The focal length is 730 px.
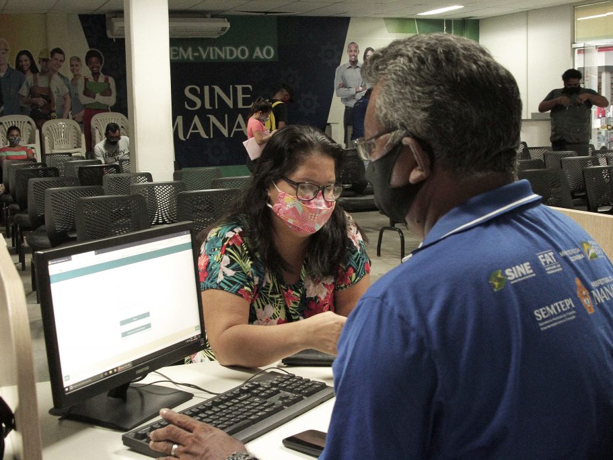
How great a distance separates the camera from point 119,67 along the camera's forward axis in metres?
12.2

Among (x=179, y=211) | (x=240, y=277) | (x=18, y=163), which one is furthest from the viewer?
(x=18, y=163)

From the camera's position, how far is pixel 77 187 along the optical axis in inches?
192

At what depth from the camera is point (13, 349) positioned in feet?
4.07

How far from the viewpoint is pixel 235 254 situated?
2121 millimetres

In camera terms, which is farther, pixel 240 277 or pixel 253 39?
pixel 253 39

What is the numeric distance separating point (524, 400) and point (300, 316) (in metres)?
1.34

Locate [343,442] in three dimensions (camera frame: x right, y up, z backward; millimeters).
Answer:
(49, -280, -958)

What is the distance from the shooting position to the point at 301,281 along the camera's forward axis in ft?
7.36

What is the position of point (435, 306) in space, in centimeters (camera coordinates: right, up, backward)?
(16, -10, -91)

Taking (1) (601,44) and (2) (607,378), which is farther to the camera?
(1) (601,44)

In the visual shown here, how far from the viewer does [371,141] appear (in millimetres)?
1096

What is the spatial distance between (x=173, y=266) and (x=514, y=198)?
3.26 feet

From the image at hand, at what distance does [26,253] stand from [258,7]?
608 centimetres

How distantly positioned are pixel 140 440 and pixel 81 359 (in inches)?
8.4

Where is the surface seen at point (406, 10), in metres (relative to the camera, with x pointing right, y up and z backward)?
(1.71, 3.78, -12.51)

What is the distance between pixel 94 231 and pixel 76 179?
299cm

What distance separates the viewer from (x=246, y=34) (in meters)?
12.9

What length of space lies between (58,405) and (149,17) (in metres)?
6.57

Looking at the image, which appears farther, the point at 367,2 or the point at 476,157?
the point at 367,2

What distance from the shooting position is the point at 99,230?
11.3ft

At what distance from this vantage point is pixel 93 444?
1551mm

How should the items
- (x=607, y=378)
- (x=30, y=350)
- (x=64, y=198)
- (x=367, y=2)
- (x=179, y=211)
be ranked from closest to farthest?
(x=607, y=378), (x=30, y=350), (x=179, y=211), (x=64, y=198), (x=367, y=2)
